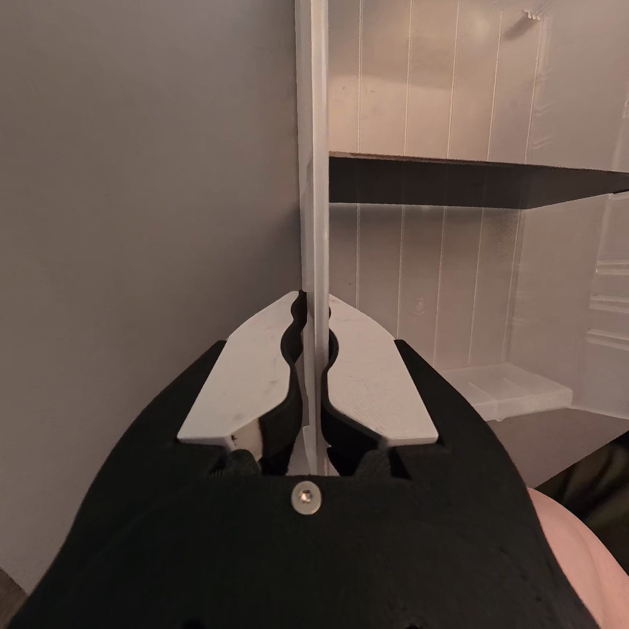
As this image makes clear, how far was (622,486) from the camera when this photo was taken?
30.6cm

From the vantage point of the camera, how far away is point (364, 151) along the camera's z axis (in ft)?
0.592

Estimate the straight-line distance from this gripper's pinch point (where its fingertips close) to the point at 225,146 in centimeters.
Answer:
11.0

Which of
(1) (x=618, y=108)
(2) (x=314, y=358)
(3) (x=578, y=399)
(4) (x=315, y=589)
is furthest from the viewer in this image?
(3) (x=578, y=399)

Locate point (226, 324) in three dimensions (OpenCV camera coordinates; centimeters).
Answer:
(-6.0, 0.7, 18.0)

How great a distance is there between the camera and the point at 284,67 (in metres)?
0.162

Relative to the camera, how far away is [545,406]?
0.657 feet

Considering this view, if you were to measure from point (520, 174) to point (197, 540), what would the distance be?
19.5cm

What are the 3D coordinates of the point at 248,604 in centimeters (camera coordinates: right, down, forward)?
(-1.0, 4.2, 3.9)

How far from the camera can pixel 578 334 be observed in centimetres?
19.5

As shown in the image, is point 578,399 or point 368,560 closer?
point 368,560

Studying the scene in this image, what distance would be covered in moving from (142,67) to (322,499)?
0.723 ft

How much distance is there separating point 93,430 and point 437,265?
0.270 m

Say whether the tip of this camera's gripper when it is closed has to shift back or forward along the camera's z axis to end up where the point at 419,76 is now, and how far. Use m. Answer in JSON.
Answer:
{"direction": "forward", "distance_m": 0.035}

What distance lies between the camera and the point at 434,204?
0.195 metres

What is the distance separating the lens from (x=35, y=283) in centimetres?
15.3

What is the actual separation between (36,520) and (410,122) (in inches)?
14.58

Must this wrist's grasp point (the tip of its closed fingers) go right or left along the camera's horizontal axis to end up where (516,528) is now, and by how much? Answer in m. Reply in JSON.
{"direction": "right", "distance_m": 0.038}

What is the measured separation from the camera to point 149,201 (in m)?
0.159

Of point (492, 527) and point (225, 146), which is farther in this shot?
point (225, 146)

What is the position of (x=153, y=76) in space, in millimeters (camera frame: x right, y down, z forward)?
(-91, -134, 148)

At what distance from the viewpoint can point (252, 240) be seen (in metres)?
0.175

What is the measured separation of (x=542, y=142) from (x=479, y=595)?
278mm

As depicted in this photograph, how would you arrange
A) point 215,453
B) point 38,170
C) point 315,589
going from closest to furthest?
1. point 315,589
2. point 215,453
3. point 38,170

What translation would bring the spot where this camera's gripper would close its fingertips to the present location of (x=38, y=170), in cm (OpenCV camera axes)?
(-15.1, -7.0, 0.1)

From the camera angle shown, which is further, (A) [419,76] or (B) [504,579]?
(A) [419,76]

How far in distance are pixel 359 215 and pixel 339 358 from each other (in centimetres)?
13.2
